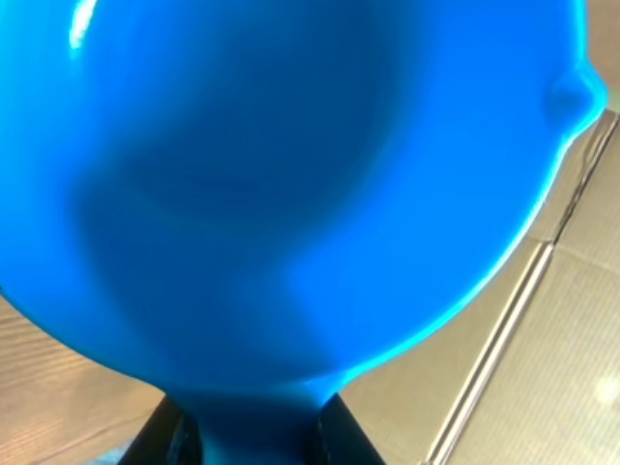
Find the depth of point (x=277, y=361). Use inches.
It's about 3.2in away.
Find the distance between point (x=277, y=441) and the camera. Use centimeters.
Depth: 7.6cm.
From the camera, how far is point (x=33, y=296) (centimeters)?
Estimated at 7.2cm.
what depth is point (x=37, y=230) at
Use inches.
Roughly 3.1in.
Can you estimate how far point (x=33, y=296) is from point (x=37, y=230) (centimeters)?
roughly 1.2cm
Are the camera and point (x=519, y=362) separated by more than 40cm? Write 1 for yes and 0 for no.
1
